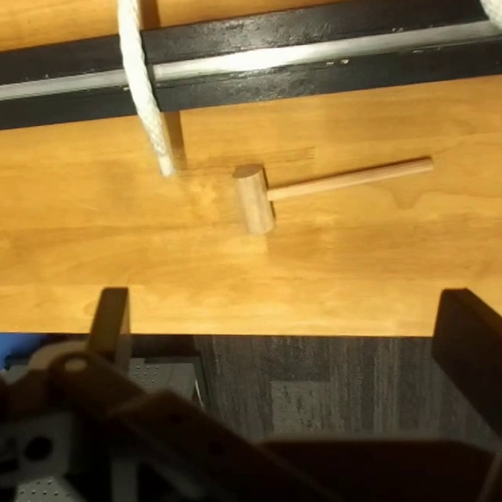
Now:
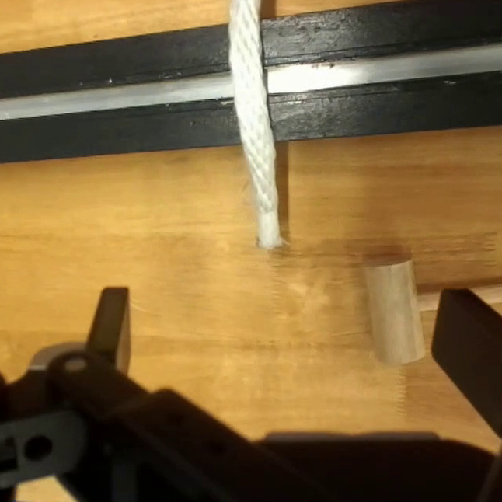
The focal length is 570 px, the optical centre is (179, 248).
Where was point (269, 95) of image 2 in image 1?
[154, 84]
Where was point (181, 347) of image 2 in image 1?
[125, 231]
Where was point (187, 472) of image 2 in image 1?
on the gripper
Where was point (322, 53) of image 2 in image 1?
[184, 54]
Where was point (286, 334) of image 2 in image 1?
[191, 218]
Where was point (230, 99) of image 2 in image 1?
[128, 87]
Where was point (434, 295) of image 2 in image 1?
[279, 189]
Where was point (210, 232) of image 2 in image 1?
[133, 157]
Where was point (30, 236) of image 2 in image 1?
[9, 167]
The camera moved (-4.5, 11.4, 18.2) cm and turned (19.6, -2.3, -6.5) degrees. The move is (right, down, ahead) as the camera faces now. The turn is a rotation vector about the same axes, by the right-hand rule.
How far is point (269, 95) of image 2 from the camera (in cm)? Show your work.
In image 1: (154, 84)
Lens distortion: small
With the camera's turn undone = (154, 84) rotated by (-19.6, 2.3, 6.5) degrees = (185, 283)
Shift in y = 283 - 95 = 188 px
Pixels from centre = 283 - 248 = 35 px
Depth = (focal length × move down - pixels from centre × move ahead) / shift = (570 × 11.4 - 35 × 18.2) / 188 = (6498 - 637) / 188 = 5861 / 188 = 31.2 cm
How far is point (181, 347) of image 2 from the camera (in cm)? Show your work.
In image 1: (125, 231)
Lens distortion: small
With the camera's turn undone = (125, 231) rotated by (-19.6, 2.3, 6.5) degrees = (137, 426)
Shift in y = 426 - 347 = 79 px
Pixels from centre = 426 - 248 = 178 px
Depth = (focal length × move down - pixels from centre × move ahead) / shift = (570 × 11.4 - 178 × 18.2) / 79 = (6498 - 3239.6) / 79 = 3258.4 / 79 = 41.2 cm
